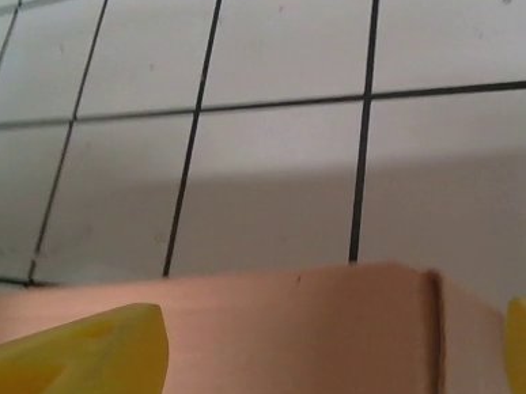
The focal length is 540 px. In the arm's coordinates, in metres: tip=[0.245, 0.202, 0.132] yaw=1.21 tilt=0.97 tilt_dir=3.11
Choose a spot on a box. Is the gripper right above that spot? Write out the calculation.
Box: at (374, 357)
Going straight down, the gripper lands at: (384, 338)
Offset right in the picture ≈ -0.003 m
Offset up in the picture ≈ -0.004 m
Picture right, in the arm's axes = (cos(yaw), sin(yaw)) = (cos(1.21), sin(1.21)) = (0.353, 0.936)
Picture up, in the arm's axes = (-sin(yaw), cos(yaw)) = (-0.936, 0.353)
Move = offset right × picture right + offset up × picture up = -0.003 × (0.353, 0.936) + (-0.004) × (-0.936, 0.353) = (0.003, -0.004) m
Target = tip + move = (0.245, 0.202) + (0.003, -0.004) = (0.248, 0.198) m
Length of the move = √(0.003² + (-0.004)²) = 0.005 m
Lined up (within 0.02 m)? 0.005 < 0.02, so yes
